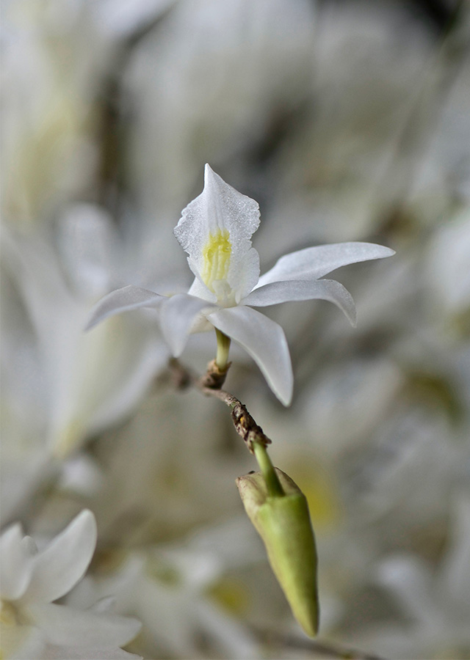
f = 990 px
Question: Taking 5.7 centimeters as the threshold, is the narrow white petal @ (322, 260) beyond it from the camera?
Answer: Yes

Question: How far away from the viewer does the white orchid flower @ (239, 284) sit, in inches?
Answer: Close to 5.0 inches.

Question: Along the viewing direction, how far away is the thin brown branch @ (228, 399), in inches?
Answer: Close to 4.7 inches.

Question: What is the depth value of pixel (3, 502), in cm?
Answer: I'd say 16.8 centimeters.

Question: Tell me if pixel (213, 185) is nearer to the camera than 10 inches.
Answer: Yes

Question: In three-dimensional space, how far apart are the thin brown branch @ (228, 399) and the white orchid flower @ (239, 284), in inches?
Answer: About 0.6 inches apart.

